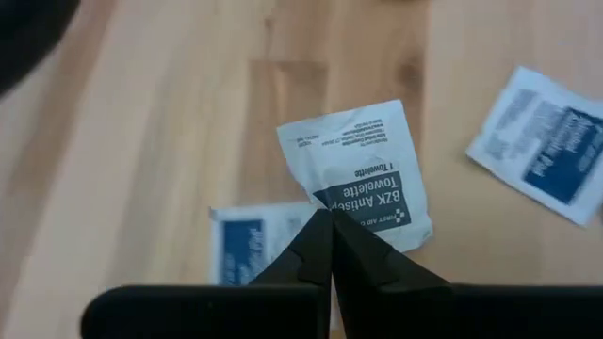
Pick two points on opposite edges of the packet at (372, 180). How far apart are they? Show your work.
Real size ≈ 4.5 cm
Edges: (309, 196), (418, 170)
Size in pixels = √((418 − 309)² + (196 − 170)²) = 112 px
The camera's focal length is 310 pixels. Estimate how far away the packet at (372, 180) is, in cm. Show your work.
Depth = focal length × real size / size in pixels = 310 × 4.5 / 112 = 12.5 cm
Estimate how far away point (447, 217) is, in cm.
11.8
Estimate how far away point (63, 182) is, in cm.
15.1
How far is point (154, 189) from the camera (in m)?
0.142
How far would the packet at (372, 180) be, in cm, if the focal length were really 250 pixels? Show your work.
Depth = focal length × real size / size in pixels = 250 × 4.5 / 112 = 10.0 cm
